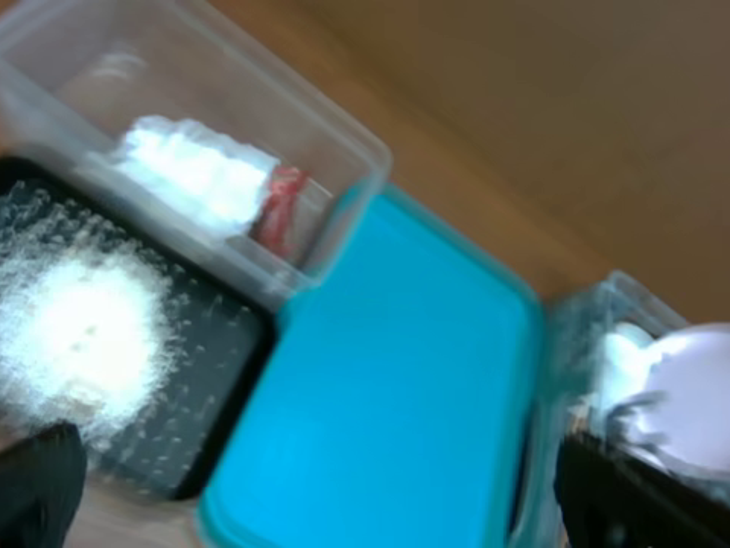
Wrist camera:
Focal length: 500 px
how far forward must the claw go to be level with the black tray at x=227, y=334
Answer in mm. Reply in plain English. Only counting the approach direction, the black tray at x=227, y=334 is forward of the fingertip plane by 314 millimeters.
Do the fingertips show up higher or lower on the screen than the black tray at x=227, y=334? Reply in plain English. The fingertips are lower in the picture.
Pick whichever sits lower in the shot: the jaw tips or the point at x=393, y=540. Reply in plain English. In the shot, the point at x=393, y=540 appears lower than the jaw tips.
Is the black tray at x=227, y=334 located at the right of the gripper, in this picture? nope
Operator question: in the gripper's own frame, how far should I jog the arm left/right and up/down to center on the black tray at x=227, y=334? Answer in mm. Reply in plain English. The sideways and vertical offset from the gripper's axis to the black tray at x=227, y=334 is 88 millimeters to the left and 177 millimeters down.
